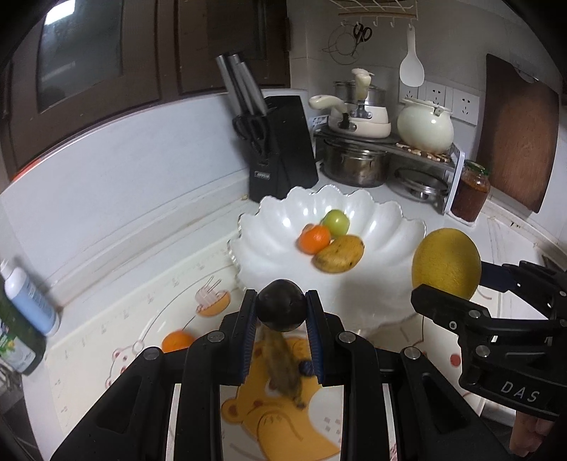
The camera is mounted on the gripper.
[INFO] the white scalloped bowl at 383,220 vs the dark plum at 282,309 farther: the white scalloped bowl
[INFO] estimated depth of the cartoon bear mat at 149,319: 25.0 cm
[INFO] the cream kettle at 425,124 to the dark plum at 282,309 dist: 52.6 cm
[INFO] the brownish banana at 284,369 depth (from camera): 18.4 cm
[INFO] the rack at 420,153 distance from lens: 40.6 cm
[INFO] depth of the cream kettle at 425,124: 37.2 cm
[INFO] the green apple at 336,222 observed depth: 33.4 cm
